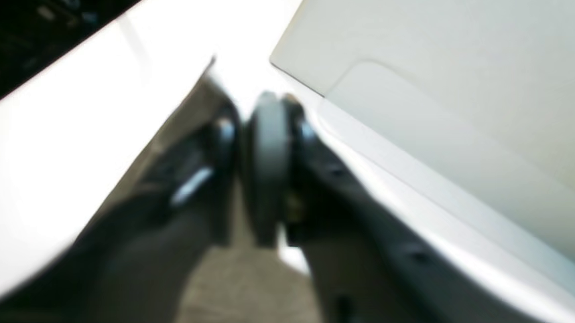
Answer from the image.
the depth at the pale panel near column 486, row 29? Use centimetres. 43.4 centimetres
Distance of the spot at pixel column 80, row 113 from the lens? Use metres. 0.384 metres
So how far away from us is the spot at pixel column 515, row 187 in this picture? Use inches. 22.5 inches
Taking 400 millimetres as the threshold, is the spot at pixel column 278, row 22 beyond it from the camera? yes
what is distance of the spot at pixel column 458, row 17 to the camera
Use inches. 17.0 inches
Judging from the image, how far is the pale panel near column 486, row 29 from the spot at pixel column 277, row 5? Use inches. 14.9 inches
